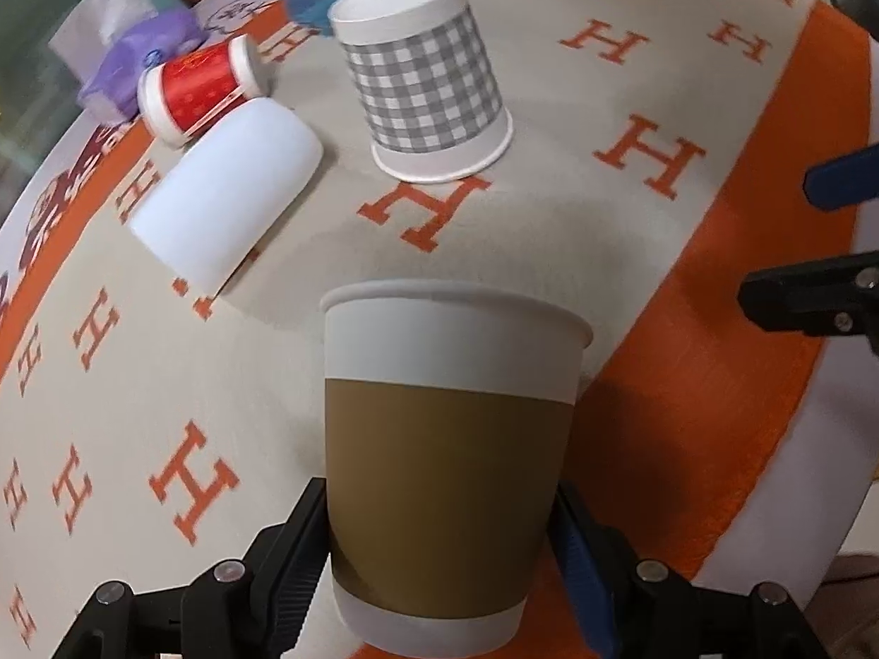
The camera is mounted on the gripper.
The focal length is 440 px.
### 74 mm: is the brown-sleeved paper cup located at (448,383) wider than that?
no

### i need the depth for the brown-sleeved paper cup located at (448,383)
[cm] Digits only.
8.4

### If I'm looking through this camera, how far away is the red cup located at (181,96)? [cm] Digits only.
20.5

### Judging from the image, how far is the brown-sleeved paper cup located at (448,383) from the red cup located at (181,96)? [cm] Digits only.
28.0

